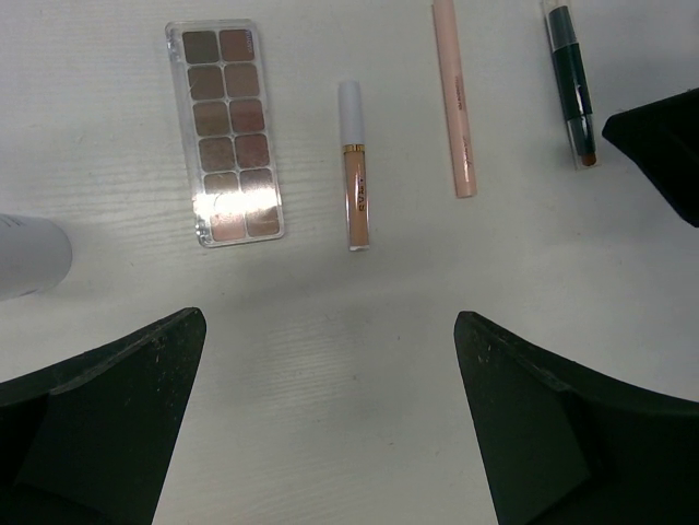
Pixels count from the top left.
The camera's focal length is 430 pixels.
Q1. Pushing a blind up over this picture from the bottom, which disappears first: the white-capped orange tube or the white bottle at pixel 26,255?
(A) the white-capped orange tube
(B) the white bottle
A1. (B) the white bottle

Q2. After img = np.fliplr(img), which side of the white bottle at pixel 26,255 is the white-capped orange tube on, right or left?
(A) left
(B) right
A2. (A) left

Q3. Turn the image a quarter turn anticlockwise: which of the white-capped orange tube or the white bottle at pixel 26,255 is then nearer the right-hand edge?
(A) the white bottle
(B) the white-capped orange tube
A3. (A) the white bottle

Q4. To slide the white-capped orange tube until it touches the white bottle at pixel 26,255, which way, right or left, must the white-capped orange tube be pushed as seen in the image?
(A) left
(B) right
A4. (A) left

